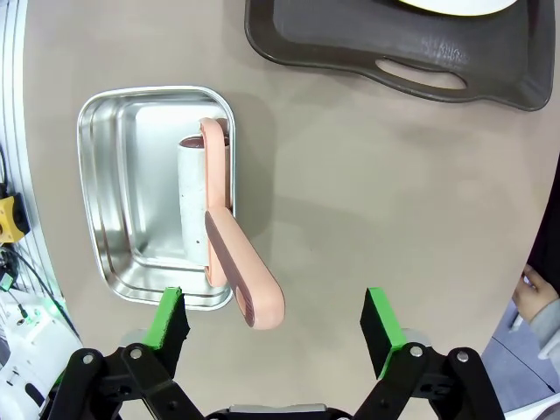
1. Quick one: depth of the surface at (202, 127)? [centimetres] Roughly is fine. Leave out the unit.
21
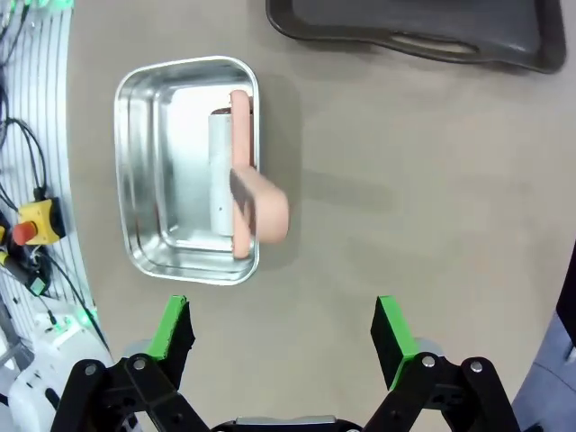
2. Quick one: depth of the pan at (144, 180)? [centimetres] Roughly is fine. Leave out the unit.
29
